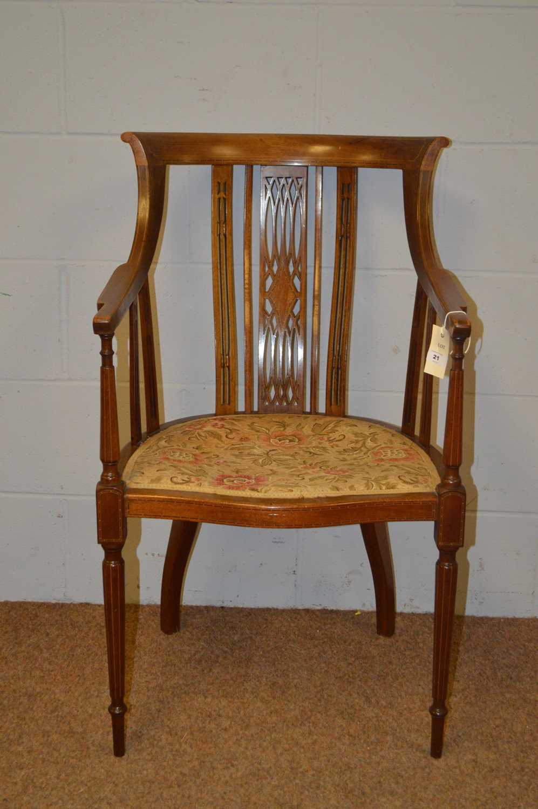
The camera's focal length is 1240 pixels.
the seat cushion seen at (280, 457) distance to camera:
74.0 inches
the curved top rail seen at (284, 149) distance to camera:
78.5 inches
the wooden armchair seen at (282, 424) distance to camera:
79.0 inches
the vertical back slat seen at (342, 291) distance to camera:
80.6 inches
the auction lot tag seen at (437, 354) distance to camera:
72.4 inches
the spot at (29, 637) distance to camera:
85.1 inches
